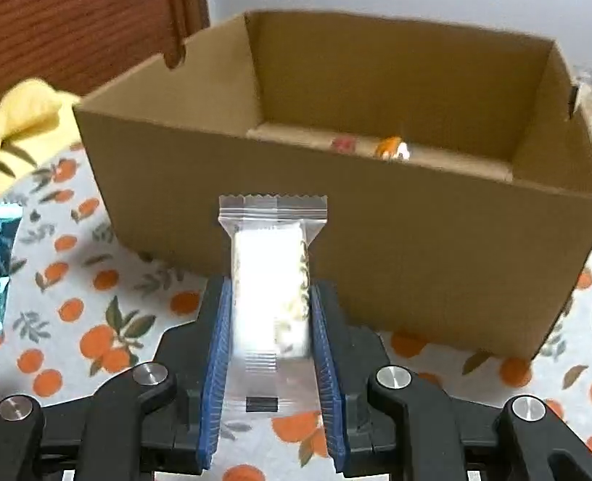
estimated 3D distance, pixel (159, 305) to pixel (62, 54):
0.83 meters
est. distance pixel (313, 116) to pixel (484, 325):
0.29 meters
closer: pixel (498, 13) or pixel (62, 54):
pixel (62, 54)
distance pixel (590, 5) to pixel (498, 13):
0.45 meters
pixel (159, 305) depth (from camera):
0.29 meters
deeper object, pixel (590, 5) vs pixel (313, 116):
pixel (590, 5)
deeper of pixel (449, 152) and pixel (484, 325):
pixel (449, 152)
